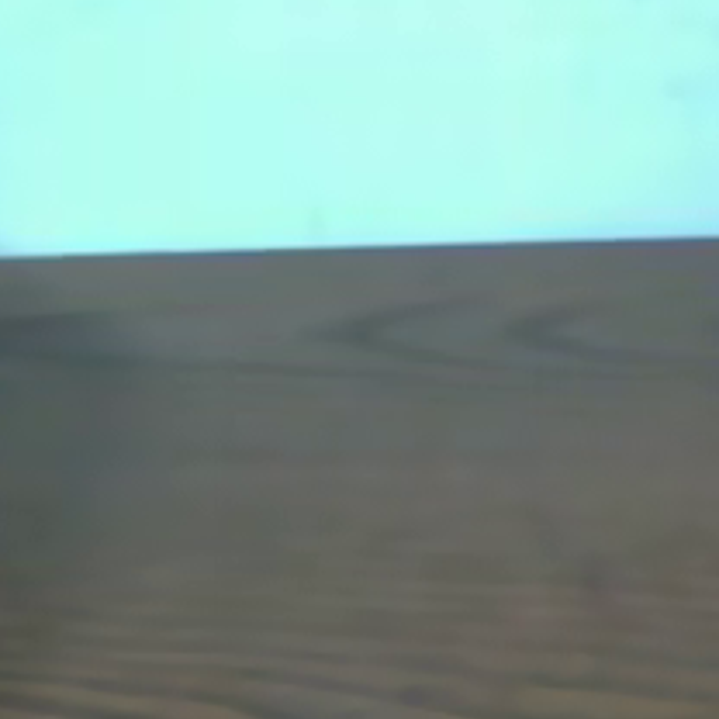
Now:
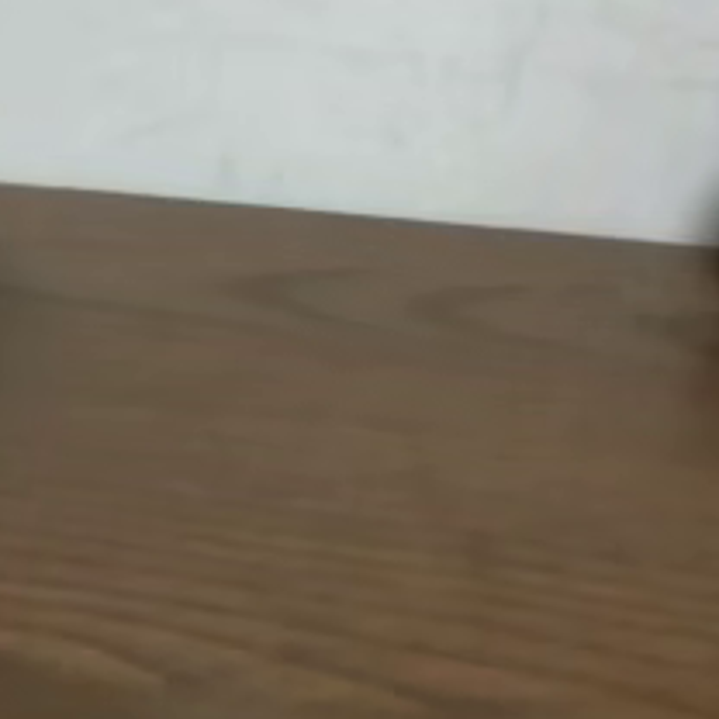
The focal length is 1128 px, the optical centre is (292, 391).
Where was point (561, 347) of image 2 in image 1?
[663, 357]
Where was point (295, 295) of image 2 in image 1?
[393, 333]
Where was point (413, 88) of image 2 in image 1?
[489, 115]
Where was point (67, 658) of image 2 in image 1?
[203, 715]
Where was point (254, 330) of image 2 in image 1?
[356, 373]
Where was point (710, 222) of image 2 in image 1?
out of view
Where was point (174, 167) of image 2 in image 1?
[266, 219]
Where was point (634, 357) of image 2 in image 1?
out of view
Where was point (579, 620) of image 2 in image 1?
[697, 638]
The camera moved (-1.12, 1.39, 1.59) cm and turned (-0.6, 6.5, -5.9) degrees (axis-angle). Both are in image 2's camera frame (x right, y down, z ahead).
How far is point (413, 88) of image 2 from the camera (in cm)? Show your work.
In image 1: (489, 115)
Lens distortion: small
Corrected for the turn = (489, 115) rotated by (0.6, -6.5, 5.9) degrees = (387, 122)
Disparity in y = 122 - 88 = 34 px
Pixels from centre = 122 - 391 = -269 px
Depth = (focal length × move down - pixels from centre × move ahead) / disparity = (1128 × 1.39 - (-269) × 1.59) / 34 = (1567.92 - (-427.71)) / 34 = 1995.63 / 34 = 58.7 cm
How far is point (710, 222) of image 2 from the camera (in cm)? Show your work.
In image 1: out of view, so can't triangulate
Estimated depth ≈ 61.1 cm
